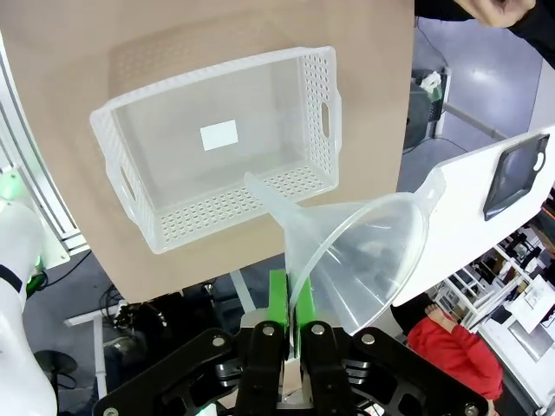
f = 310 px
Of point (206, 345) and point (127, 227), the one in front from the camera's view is point (206, 345).
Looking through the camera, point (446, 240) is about 91 centimetres away.
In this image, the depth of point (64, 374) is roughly 168 centimetres.
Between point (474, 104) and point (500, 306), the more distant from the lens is point (500, 306).
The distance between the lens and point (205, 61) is 35 centimetres.
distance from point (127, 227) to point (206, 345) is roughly 40 centimetres
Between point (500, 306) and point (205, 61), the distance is 405 centimetres.
